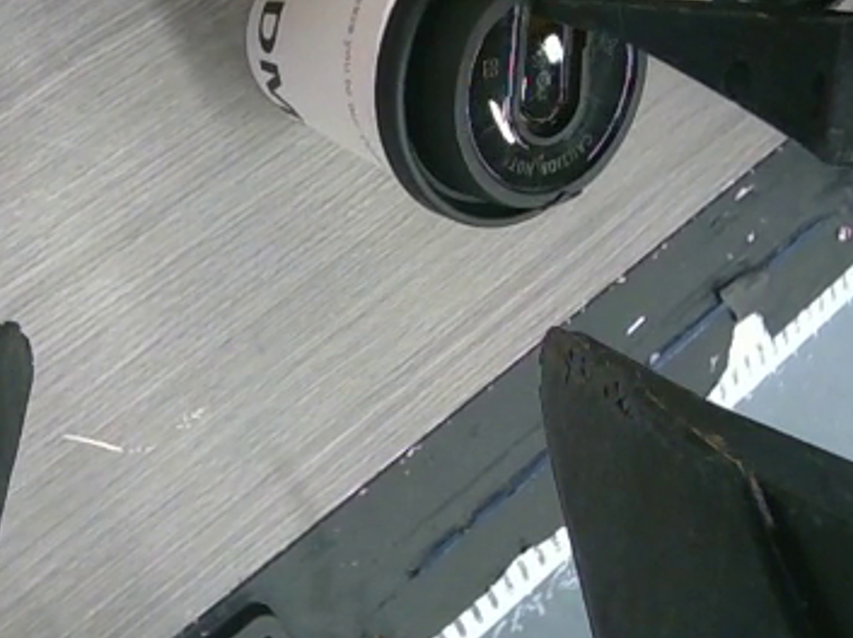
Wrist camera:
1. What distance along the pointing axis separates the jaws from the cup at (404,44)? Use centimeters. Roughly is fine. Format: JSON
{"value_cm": 11}
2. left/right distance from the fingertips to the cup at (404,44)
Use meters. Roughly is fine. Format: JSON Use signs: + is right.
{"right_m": 0.03}
